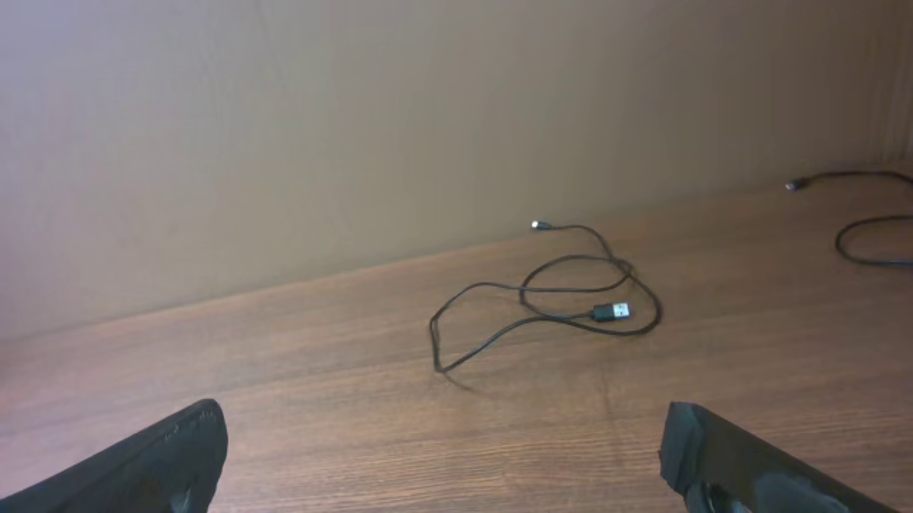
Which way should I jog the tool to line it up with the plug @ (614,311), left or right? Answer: Right.
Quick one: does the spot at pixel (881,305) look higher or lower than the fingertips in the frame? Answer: Higher.
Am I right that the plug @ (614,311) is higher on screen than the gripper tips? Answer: Yes.
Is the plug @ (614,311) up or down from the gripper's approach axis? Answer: Down.
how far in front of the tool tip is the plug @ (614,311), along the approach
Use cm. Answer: About 28.9 centimeters.
